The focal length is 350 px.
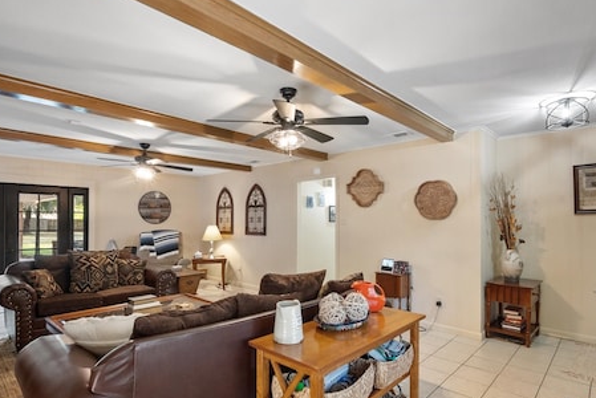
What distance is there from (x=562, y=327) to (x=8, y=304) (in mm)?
5653

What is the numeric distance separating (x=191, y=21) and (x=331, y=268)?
4.96 meters

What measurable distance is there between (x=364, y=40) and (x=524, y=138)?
2974 mm

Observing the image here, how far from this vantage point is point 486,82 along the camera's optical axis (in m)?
2.64

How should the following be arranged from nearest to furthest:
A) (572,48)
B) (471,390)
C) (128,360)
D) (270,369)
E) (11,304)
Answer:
(128,360), (270,369), (572,48), (471,390), (11,304)

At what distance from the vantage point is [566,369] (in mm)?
2913

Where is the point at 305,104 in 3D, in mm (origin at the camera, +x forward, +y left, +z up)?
(3133, -69, 822)

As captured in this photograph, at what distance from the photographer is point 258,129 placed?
13.0 feet

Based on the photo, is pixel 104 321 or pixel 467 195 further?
pixel 467 195

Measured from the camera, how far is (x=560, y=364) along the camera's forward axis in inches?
119

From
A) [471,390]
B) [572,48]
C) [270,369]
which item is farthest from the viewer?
[471,390]

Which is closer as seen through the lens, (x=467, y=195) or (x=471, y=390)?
(x=471, y=390)

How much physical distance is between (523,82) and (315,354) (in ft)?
8.17

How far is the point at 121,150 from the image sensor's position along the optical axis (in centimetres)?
489

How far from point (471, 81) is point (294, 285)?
77.5 inches

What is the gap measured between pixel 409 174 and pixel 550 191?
1490 millimetres

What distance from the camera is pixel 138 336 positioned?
4.83 ft

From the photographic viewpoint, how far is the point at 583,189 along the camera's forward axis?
359 cm

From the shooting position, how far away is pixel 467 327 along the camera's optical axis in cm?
377

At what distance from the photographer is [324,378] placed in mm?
1449

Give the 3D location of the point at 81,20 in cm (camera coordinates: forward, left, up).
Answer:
(188, 112, 92)

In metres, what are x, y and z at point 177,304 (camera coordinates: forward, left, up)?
(3.43, 1.22, -1.07)
